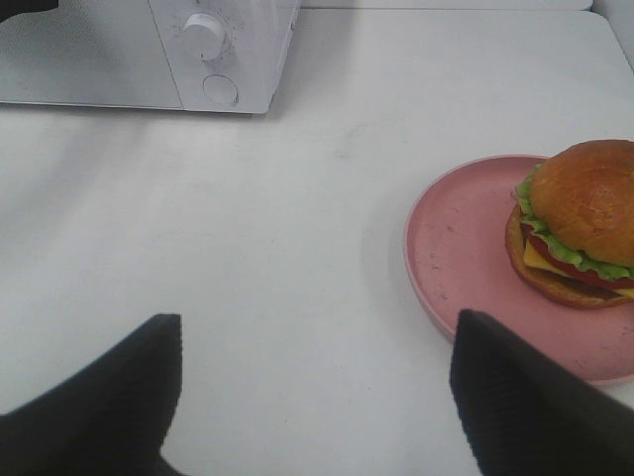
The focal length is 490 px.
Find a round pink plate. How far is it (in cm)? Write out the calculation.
Pixel: (465, 247)
Opposite edges: (446, 173), (568, 368)
Apparent span = √((568 - 446)² + (368 - 173)²) = 230 px
Real span ≈ 18.3 cm
Depth = focal length · real span / apparent span = 490 · 18.3 / 230 = 39.0 cm
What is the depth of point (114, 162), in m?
0.51
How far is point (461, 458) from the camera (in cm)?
31.7
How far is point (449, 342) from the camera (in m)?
0.37
